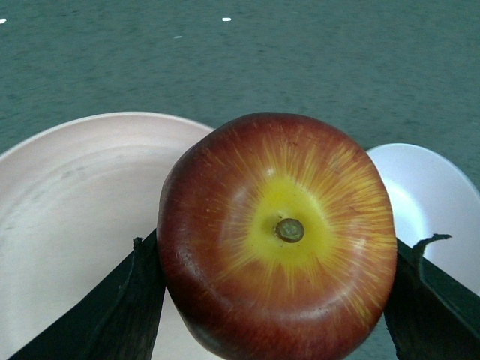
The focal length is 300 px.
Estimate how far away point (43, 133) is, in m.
0.183
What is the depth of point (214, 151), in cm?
8.3
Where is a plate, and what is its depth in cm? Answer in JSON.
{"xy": [433, 198], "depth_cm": 23.5}
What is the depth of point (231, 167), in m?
0.080
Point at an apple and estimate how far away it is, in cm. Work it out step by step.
Location: (277, 243)
Opposite edges: (157, 236), (394, 236)
Size in the image = 394 - 157 = 237 px
Real size: about 6.4 cm
Depth = focal length * real size / size in the image = 300 * 6.4 / 237 = 8.1 cm
